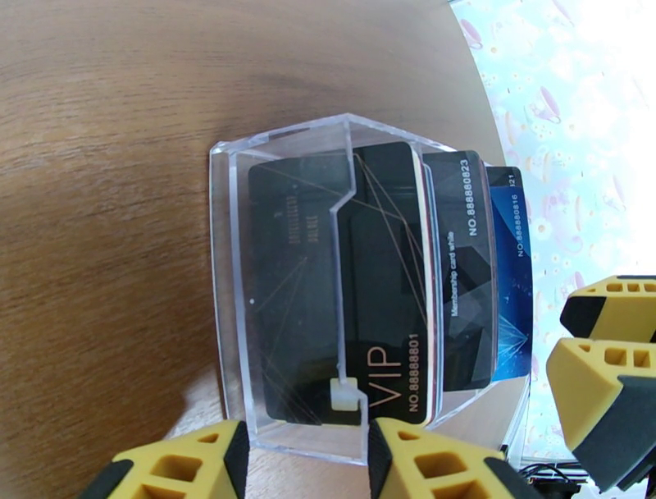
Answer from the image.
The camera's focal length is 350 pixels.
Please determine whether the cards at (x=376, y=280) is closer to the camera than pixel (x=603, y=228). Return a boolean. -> True
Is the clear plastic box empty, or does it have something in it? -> It has cards in it
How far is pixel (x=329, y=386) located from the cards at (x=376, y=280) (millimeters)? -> 35 mm.
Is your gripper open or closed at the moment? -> Open
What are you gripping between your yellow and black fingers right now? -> Nothing that can be seen
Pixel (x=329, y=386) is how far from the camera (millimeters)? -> 99 mm.
